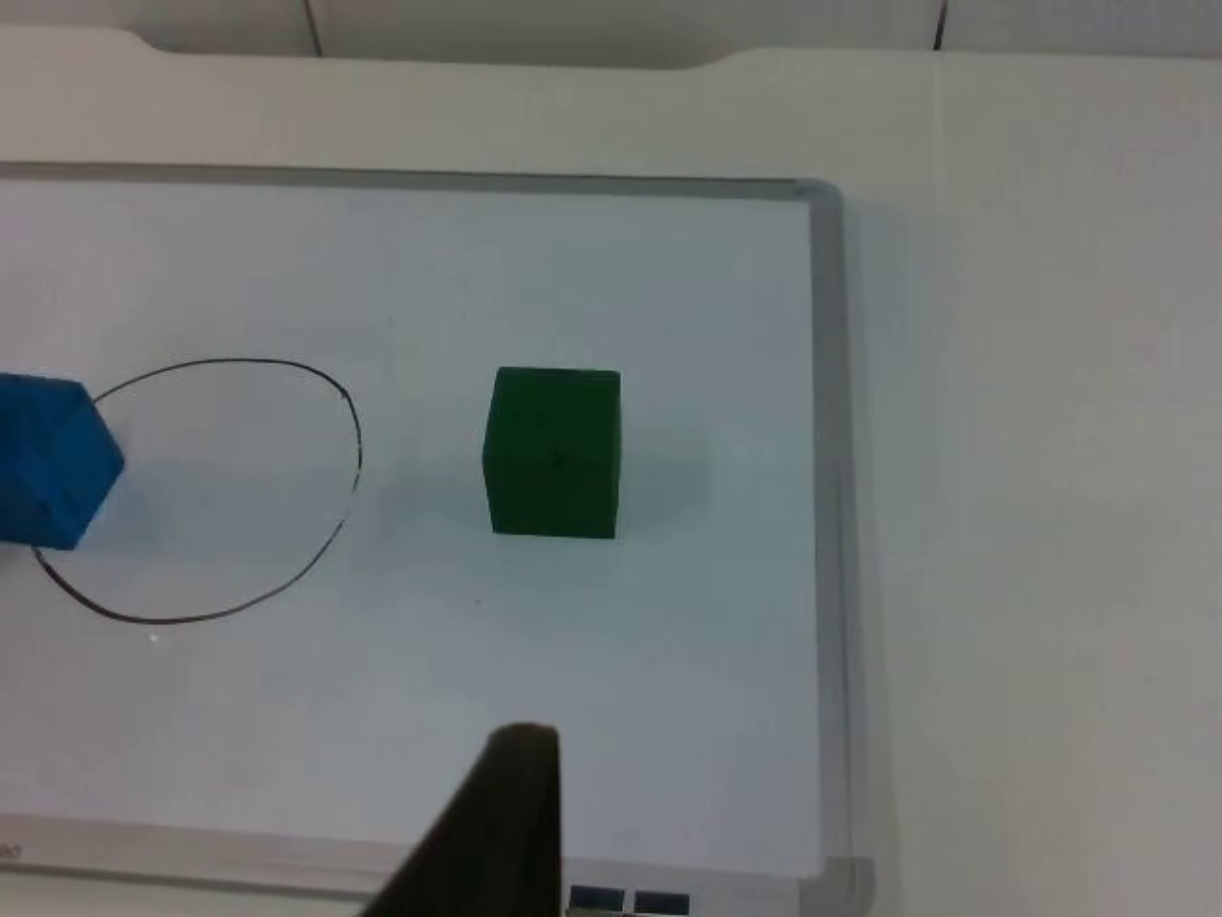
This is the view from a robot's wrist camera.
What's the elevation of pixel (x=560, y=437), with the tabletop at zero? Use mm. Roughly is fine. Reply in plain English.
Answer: Measured up from the tabletop, pixel (x=560, y=437) is at 56 millimeters.
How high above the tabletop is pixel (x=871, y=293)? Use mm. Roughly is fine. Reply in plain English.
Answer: Pixel (x=871, y=293) is 0 millimeters above the tabletop.
